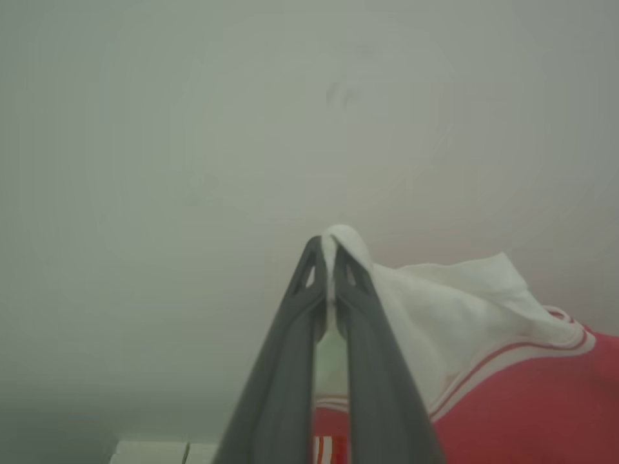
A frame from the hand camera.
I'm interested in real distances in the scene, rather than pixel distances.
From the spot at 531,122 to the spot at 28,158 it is 16.3 inches.
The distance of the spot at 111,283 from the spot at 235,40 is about 10.3 inches.
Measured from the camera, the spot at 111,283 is 13.2 inches away.
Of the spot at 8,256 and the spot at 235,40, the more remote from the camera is the spot at 8,256.
